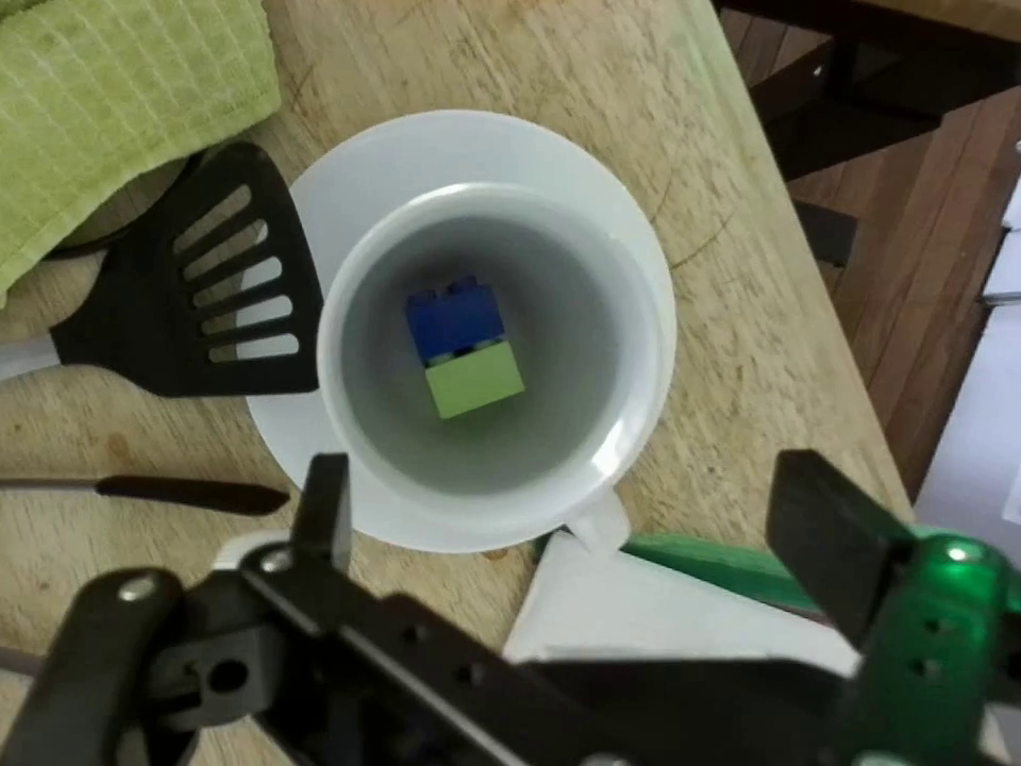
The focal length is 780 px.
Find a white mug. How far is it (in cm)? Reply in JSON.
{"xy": [509, 469], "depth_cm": 24.2}
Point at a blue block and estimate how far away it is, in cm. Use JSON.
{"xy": [453, 320], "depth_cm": 28.4}
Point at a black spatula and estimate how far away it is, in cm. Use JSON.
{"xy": [150, 328], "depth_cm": 30.0}
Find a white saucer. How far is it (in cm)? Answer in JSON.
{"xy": [430, 150], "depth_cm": 30.0}
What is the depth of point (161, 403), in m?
0.314
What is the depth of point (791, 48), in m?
1.165
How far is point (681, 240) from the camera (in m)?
0.321
